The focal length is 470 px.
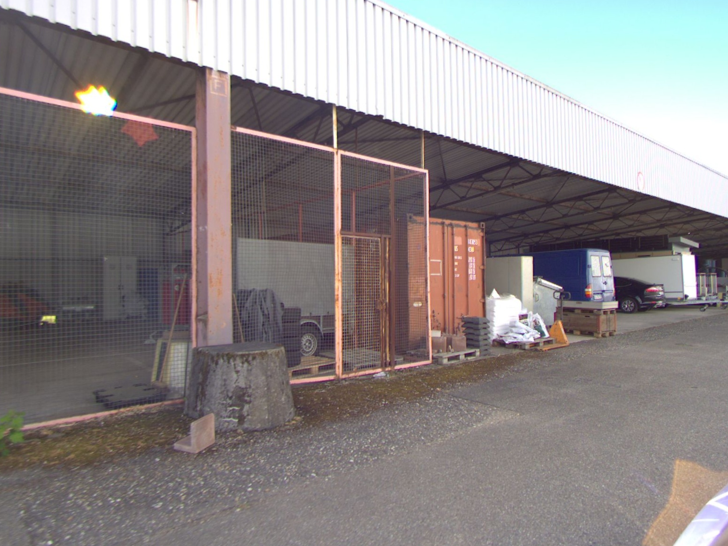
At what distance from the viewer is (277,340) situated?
653cm

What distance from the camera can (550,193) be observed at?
2142cm

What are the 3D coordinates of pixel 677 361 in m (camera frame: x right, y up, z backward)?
(5.36, -1.46, -8.22)

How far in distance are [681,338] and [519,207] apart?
1356 cm

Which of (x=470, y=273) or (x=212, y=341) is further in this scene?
(x=470, y=273)

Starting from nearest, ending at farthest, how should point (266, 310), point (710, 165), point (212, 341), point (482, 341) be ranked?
point (212, 341)
point (266, 310)
point (482, 341)
point (710, 165)

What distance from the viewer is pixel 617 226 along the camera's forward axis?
33.3 meters

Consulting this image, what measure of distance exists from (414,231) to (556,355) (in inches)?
135

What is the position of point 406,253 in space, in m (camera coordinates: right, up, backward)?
(0.78, 0.35, -8.66)

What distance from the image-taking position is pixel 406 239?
8.69 meters

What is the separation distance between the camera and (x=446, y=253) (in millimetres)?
9466

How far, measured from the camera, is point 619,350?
944 centimetres

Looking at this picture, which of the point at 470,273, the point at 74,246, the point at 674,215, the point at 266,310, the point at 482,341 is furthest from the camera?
the point at 674,215

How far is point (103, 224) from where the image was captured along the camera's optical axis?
17.4 metres

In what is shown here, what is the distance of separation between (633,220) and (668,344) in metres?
24.5

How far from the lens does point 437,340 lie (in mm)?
8376

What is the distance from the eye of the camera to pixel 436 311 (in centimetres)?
927

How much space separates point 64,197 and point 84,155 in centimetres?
500

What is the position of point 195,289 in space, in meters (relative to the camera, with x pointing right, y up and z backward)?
(-2.04, -0.19, -5.61)

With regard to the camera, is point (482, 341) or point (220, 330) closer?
point (220, 330)

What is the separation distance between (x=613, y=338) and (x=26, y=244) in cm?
1826

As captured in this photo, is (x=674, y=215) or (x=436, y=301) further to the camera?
(x=674, y=215)

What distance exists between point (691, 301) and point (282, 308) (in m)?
20.3
